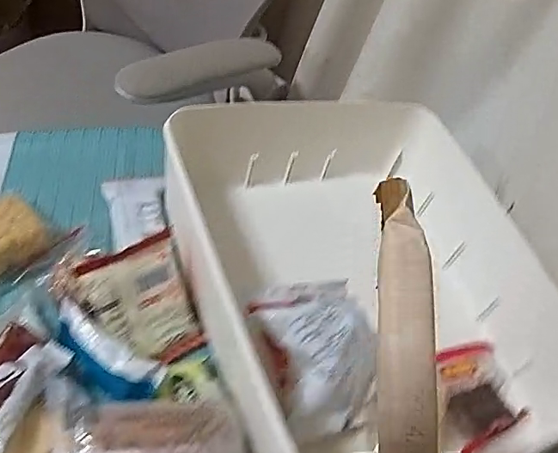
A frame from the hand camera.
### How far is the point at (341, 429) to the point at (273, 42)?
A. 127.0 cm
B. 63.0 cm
B

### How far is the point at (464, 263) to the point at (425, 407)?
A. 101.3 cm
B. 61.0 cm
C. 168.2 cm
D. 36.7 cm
D

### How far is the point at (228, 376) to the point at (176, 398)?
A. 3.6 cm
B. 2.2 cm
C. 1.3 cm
A

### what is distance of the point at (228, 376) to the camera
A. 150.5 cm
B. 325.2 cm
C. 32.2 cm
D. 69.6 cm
C

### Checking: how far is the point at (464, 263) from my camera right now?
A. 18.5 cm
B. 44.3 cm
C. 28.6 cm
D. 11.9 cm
B

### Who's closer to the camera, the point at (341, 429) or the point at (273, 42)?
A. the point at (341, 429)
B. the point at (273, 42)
A

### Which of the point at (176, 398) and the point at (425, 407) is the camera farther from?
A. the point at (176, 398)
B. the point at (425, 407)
A

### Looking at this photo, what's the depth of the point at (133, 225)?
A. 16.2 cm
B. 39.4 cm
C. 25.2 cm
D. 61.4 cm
B

